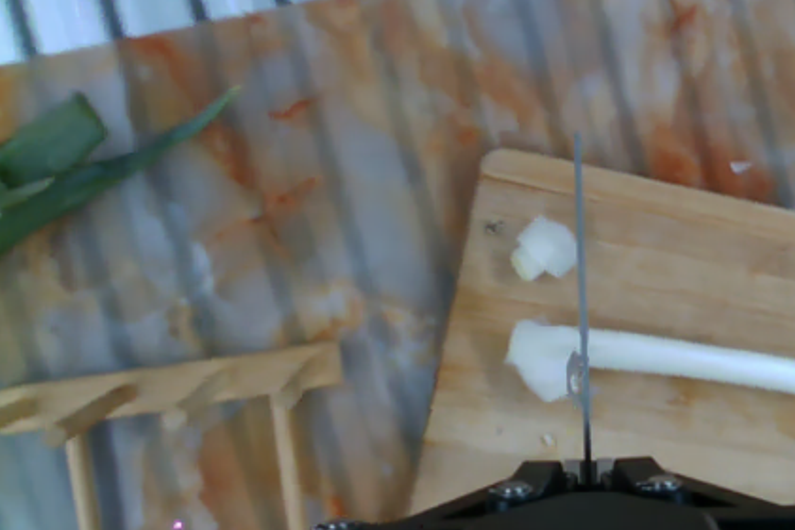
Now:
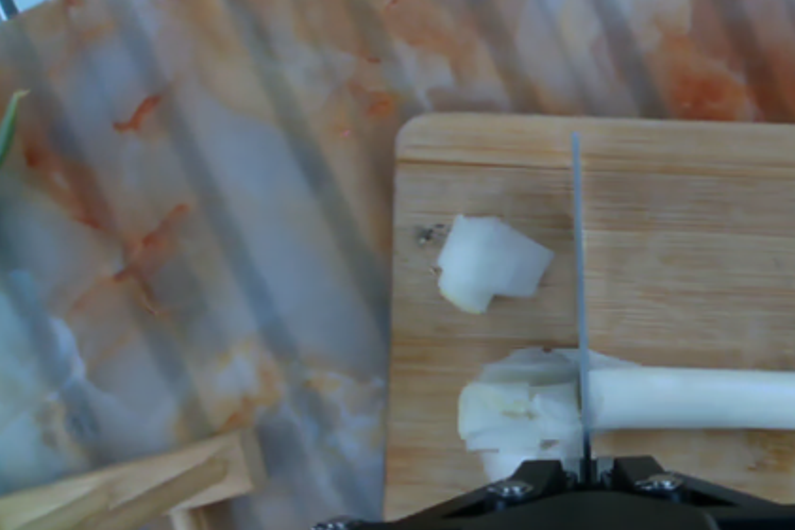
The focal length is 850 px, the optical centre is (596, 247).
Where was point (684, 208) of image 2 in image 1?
[655, 236]
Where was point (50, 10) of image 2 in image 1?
[236, 23]
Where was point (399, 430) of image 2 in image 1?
[452, 353]
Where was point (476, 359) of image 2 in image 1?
[512, 313]
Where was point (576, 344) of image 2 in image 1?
[578, 312]
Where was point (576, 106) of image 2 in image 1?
[593, 159]
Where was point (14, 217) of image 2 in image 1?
[179, 165]
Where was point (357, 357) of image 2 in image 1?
[421, 301]
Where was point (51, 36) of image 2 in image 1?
[234, 41]
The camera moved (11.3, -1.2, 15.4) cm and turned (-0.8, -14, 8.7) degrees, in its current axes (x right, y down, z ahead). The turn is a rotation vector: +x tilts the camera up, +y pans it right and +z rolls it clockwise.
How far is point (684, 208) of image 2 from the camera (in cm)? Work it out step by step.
In image 1: (655, 236)
Lens distortion: small
With the camera's turn undone = (655, 236) rotated by (0.8, 14, -8.7) degrees = (867, 198)
Parallax in x = 867 - 684 = 183 px
Pixels from centre = 867 - 596 = 271 px
Depth = (focal length * move right - pixels from centre * move ahead) / parallax = (850 * 11.3 - 271 * 15.4) / 183 = (9605 - 4173.4) / 183 = 5431.6 / 183 = 29.7 cm
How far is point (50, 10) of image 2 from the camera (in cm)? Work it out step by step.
In image 1: (236, 23)
Lens distortion: small
With the camera's turn undone = (236, 23) rotated by (0.8, 14, -8.7) degrees = (433, 65)
Parallax in x = 433 - 50 = 383 px
Pixels from centre = 433 - 596 = -163 px
Depth = (focal length * move right - pixels from centre * move ahead) / parallax = (850 * 11.3 - (-163) * 15.4) / 383 = (9605 - (-2510.2)) / 383 = 12115.2 / 383 = 31.6 cm
